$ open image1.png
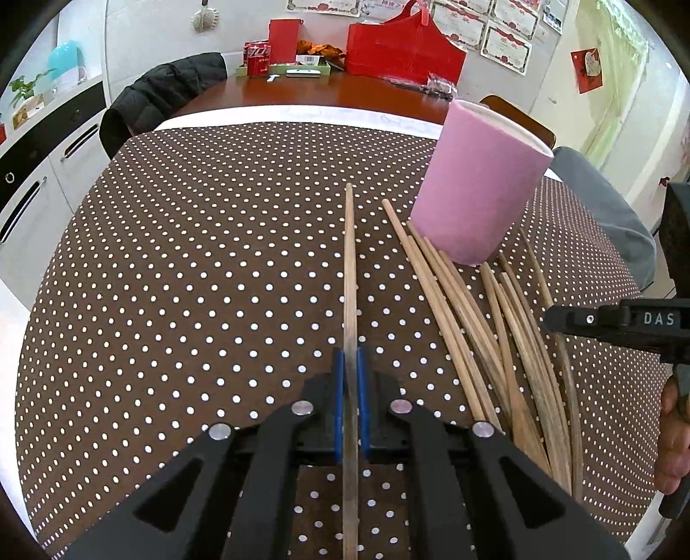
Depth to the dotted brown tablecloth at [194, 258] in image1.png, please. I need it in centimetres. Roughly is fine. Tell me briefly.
About 14 cm.

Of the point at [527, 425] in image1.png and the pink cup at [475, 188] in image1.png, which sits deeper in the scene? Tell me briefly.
That would be the pink cup at [475, 188] in image1.png.

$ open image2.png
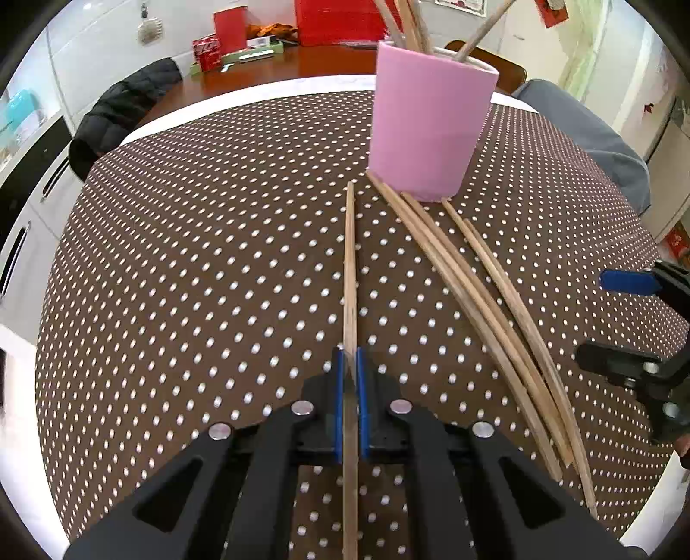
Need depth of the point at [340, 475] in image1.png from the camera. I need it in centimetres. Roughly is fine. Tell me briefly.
The camera is 9 cm from the point at [340, 475] in image1.png.

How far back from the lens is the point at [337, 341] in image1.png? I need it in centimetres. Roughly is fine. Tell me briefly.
Approximately 13 cm.

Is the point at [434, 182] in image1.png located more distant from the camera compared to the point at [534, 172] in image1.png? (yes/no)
yes

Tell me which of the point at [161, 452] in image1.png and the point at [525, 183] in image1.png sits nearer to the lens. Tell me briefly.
The point at [161, 452] in image1.png is in front.

